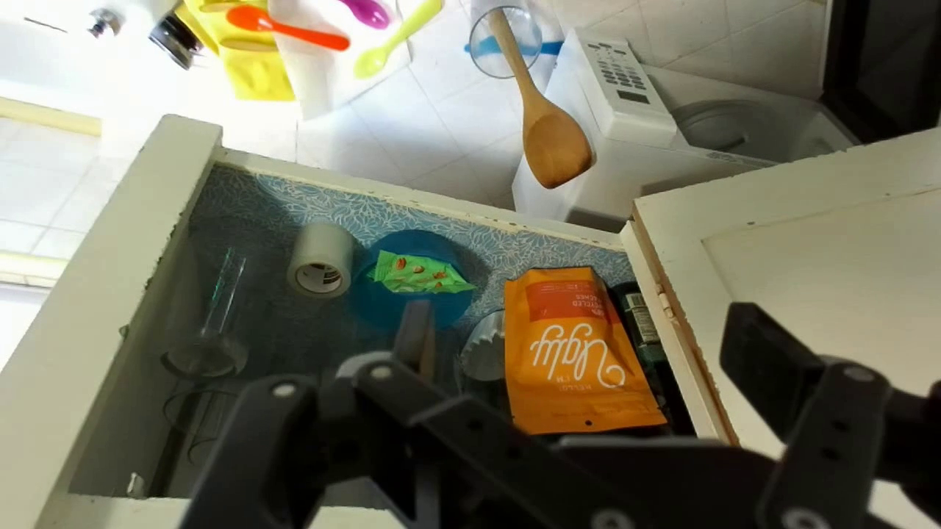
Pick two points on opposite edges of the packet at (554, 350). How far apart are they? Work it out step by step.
Real size: about 12.6 cm
Edges: (505, 356), (629, 343)
Apparent size = sqrt((629 - 505)^2 + (356 - 343)^2) = 125 px
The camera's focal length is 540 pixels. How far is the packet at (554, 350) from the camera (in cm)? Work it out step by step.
Depth = focal length * real size / apparent size = 540 * 12.6 / 125 = 54.4 cm
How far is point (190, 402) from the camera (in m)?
0.556
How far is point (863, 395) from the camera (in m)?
0.105
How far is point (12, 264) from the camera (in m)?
0.642
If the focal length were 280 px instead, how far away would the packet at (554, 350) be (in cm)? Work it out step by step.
Depth = focal length * real size / apparent size = 280 * 12.6 / 125 = 28.2 cm
